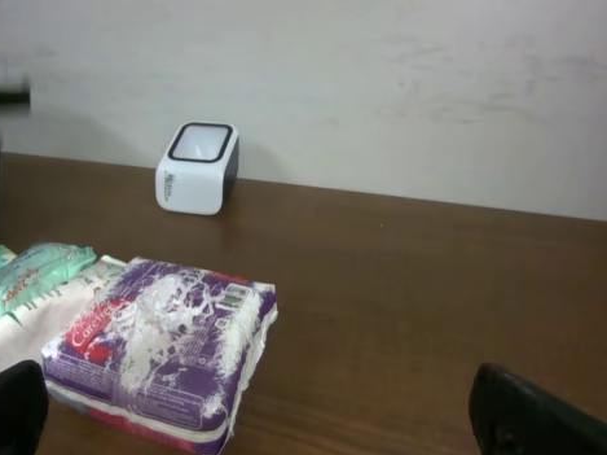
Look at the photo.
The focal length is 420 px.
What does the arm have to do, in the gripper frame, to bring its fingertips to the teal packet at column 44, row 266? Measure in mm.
181 mm to the left, then 106 mm down, then 243 mm forward
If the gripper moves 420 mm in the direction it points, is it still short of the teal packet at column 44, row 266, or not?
no
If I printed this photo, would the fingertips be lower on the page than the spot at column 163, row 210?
yes
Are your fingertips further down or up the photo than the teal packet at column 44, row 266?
down
